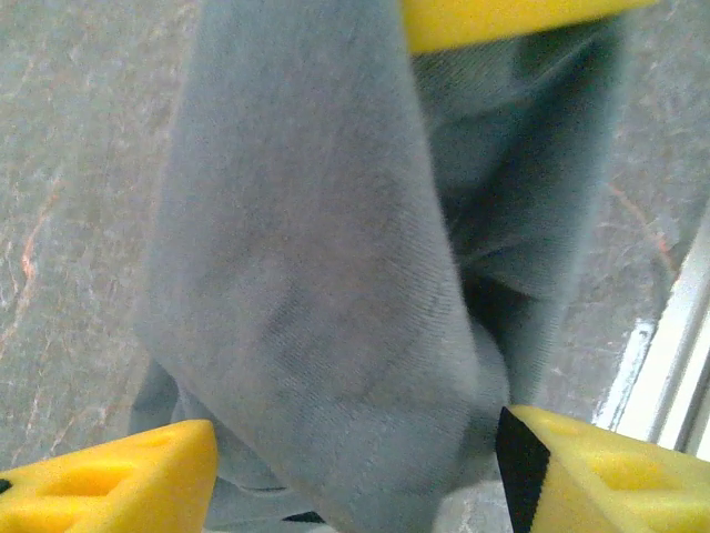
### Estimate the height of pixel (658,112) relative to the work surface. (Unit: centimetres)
It's 0.0 centimeters up.

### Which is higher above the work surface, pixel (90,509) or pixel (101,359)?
It's pixel (90,509).

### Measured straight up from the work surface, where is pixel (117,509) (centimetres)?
It's 23.2 centimeters up.

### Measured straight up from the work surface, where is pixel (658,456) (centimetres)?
Its height is 21.8 centimeters.

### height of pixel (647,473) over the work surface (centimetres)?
It's 21.8 centimeters up.

